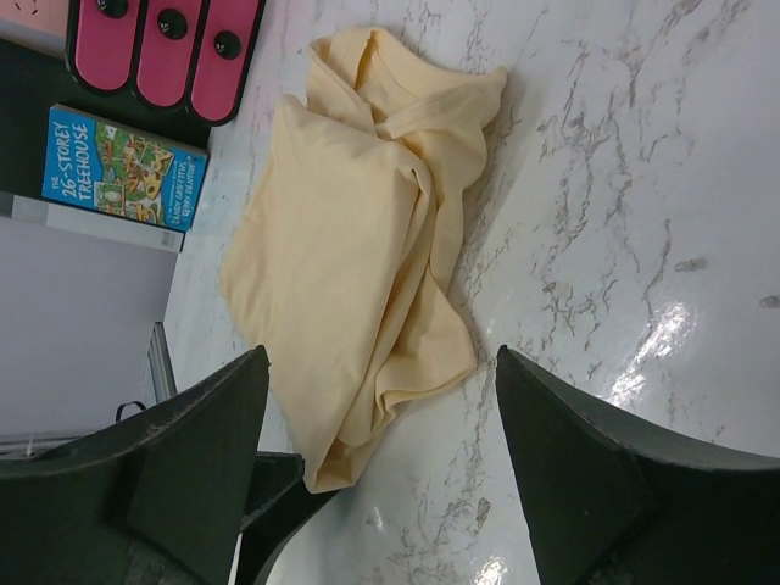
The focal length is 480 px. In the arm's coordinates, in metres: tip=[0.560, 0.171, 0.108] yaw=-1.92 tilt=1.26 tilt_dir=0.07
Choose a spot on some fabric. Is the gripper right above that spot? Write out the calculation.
Fabric: pixel (339, 261)
Where the gripper would land: (552, 366)
Gap right in the picture ≈ -0.119 m
Gap up in the picture ≈ 0.066 m
Picture right, in the arm's axes = (cos(yaw), sin(yaw)) = (cos(-1.92), sin(-1.92)) = (-0.342, -0.940)
Picture up, in the arm's axes = (-sin(yaw), cos(yaw)) = (0.940, -0.342)
Move = gap right · picture right + gap up · picture up = -0.119 · (-0.342, -0.940) + 0.066 · (0.940, -0.342) = (0.103, 0.089) m
Goal = tip + move = (0.560, 0.171) + (0.103, 0.089) = (0.663, 0.260) m
Distance to move = √(0.103² + 0.089²) = 0.136 m
Lined up (within 0.02 m)? 0.136 ≥ 0.02, so no
